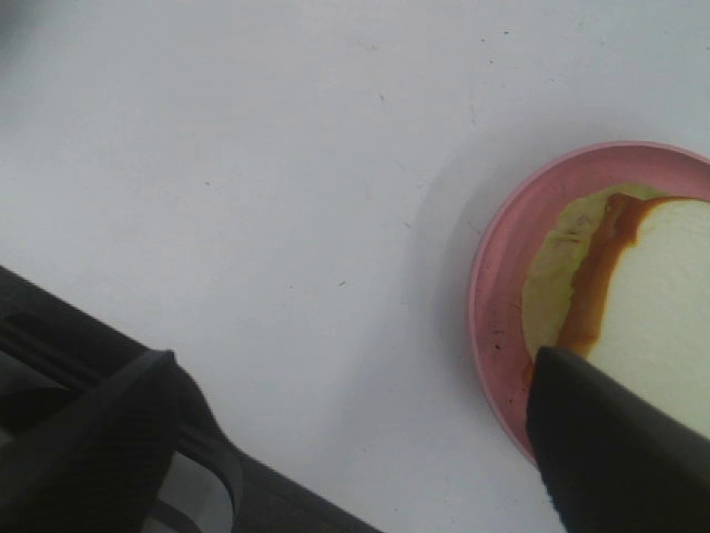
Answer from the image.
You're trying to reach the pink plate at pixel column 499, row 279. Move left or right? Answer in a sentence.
The pink plate at pixel column 499, row 279 lies to the gripper's right.
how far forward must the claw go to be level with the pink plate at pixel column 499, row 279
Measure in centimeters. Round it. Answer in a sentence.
The remaining forward travel before the fingers are even with the pink plate at pixel column 499, row 279 is 21 centimeters.
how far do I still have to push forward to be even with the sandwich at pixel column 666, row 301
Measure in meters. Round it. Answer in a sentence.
The approach depth from the fingertips to the sandwich at pixel column 666, row 301 is about 0.16 meters.
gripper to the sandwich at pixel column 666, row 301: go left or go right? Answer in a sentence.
From the hand's current position, the sandwich at pixel column 666, row 301 is to the right.
